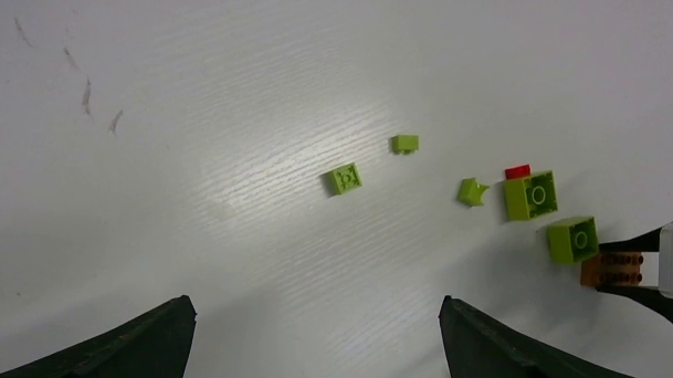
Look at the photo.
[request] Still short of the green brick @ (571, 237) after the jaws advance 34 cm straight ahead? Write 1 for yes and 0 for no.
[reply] 0
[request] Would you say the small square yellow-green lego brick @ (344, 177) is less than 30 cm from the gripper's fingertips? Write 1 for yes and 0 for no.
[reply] 1
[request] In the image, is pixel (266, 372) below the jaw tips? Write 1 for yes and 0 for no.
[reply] 1
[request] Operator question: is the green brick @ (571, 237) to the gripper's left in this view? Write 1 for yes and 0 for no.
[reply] 0
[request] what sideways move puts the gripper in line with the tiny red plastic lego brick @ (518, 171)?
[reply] right by 5.9 in
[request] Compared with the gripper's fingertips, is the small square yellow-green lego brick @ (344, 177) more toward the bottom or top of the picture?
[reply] top
